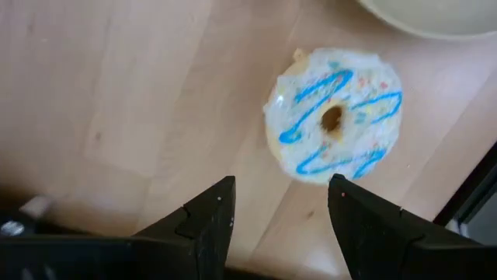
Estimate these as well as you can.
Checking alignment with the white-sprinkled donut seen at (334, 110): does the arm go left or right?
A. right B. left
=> A.
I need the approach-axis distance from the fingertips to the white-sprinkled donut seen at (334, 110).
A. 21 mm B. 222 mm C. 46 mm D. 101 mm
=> C.
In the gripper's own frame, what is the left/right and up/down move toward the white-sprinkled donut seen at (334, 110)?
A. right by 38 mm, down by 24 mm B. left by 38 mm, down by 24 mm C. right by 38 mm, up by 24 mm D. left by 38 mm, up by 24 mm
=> C.
